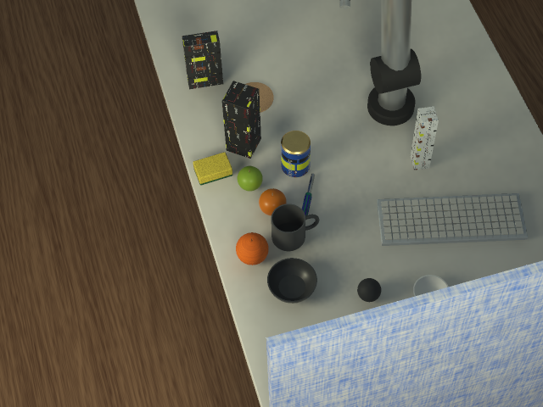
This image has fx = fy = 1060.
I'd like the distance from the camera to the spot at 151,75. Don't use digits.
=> Three hundred ninety centimetres
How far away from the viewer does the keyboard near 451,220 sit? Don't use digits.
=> Two hundred sixty-three centimetres
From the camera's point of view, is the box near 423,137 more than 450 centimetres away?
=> Nope
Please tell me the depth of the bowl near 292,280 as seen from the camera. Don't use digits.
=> Two hundred fifty-six centimetres
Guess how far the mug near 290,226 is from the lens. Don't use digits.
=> Two hundred sixty-four centimetres
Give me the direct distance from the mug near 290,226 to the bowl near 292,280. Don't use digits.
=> Fifteen centimetres
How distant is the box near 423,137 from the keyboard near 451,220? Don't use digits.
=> Twenty-two centimetres
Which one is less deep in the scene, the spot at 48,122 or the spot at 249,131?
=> The spot at 249,131
